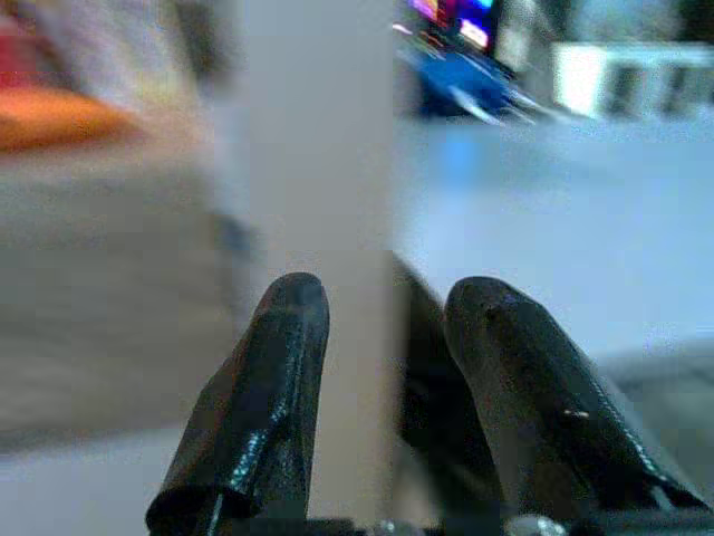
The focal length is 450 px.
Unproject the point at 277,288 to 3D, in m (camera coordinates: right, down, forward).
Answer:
(-0.015, 0.005, 0.087)

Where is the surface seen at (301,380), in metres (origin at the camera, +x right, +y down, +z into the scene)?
(-0.008, 0.017, 0.067)

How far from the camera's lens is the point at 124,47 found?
0.501 m

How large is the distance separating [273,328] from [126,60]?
55.6 centimetres

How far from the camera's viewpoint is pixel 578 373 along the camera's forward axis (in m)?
0.063

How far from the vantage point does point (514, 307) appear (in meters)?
0.079

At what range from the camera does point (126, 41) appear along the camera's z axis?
1.620ft

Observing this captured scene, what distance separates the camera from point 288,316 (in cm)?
7.6

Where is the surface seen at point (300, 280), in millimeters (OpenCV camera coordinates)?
(-11, 4, 91)

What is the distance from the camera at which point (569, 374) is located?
0.063 meters

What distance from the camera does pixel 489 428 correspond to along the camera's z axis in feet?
0.260

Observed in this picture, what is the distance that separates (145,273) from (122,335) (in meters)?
0.047

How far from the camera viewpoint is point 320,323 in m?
0.084

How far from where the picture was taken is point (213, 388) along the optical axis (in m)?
0.065
